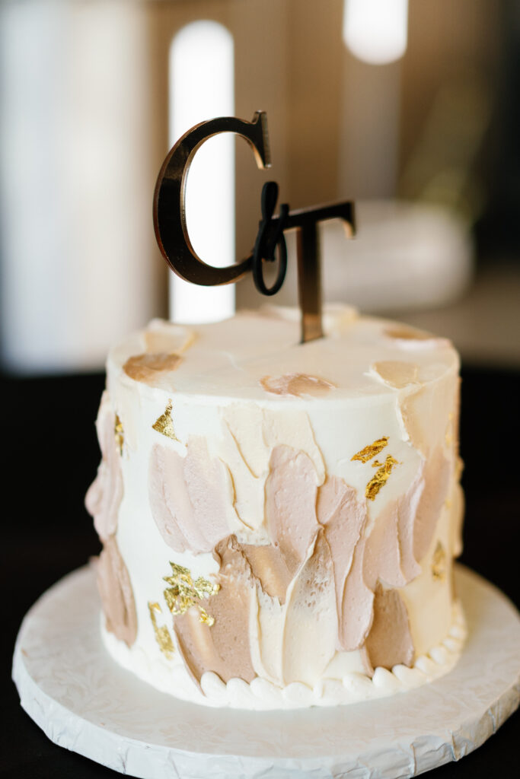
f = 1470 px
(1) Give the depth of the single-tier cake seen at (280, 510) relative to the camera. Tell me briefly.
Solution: Estimated at 62.3 centimeters.
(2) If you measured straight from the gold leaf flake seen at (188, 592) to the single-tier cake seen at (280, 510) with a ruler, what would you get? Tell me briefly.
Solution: ~6.0 centimeters
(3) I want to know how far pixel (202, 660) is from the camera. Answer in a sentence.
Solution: Pixel (202, 660) sits about 64.8 centimeters away.
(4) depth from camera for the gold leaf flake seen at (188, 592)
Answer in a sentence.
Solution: I'd say 64.6 centimeters.
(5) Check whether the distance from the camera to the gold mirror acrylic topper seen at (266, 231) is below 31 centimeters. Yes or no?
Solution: no
